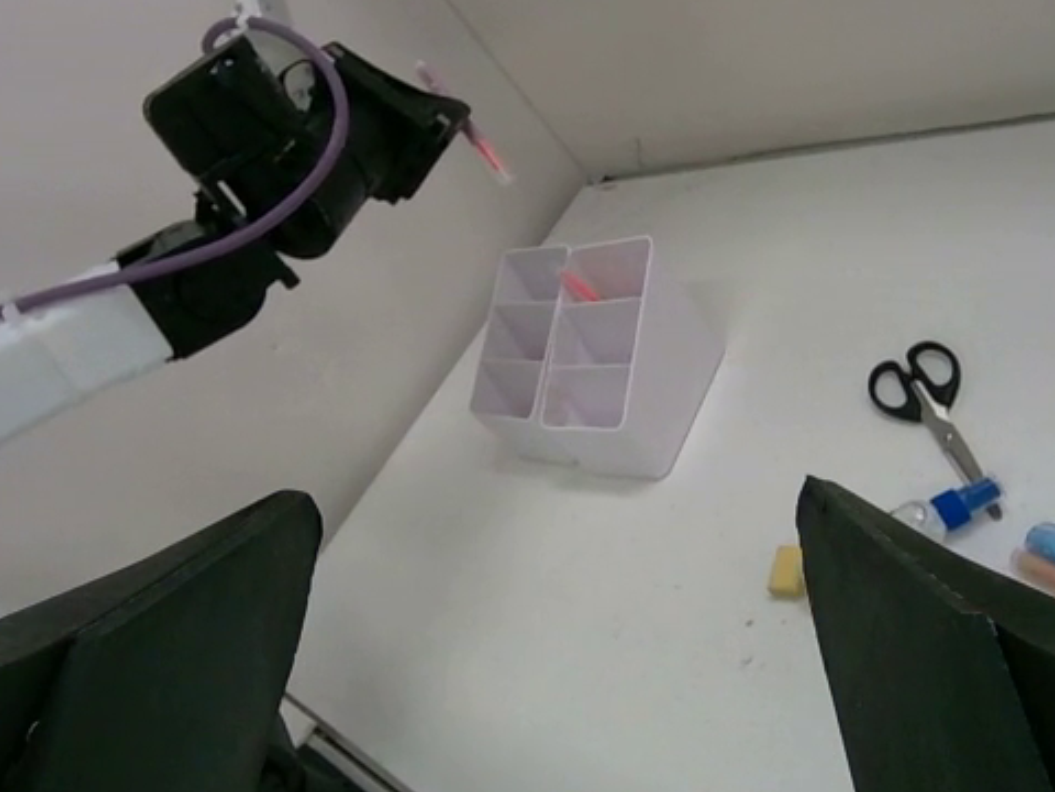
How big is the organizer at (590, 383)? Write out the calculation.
Physical size ≈ 19.2 cm
Opposite edges: (576, 463), (627, 240)
Apparent size = √((627 - 576)² + (463 - 240)²) = 229 px
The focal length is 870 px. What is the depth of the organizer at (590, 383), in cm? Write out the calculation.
Depth = focal length · physical size / apparent size = 870 · 19.2 / 229 = 72.9 cm
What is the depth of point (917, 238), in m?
0.719
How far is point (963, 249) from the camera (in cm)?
68.2
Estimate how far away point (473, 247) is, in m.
1.078
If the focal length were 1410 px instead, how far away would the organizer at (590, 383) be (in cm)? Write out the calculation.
Depth = focal length · physical size / apparent size = 1410 · 19.2 / 229 = 118.2 cm
